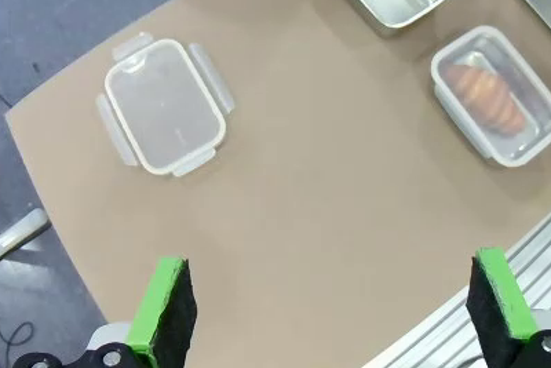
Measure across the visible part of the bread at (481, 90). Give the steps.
True span ≈ 12.9 cm
Edges: (461, 65), (515, 132)
Span in the image = √((515 − 461)² + (132 − 65)²) = 86 px
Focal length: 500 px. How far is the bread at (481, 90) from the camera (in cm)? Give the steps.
Distance from the camera = focal length × true span / span in the image = 500 × 12.9 / 86 = 75.0 cm
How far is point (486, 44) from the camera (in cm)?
70.5
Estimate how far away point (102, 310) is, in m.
0.597
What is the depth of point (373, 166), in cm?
68.0
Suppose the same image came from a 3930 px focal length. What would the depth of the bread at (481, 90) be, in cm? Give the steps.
Distance from the camera = focal length × true span / span in the image = 3930 × 12.9 / 86 = 589.5 cm
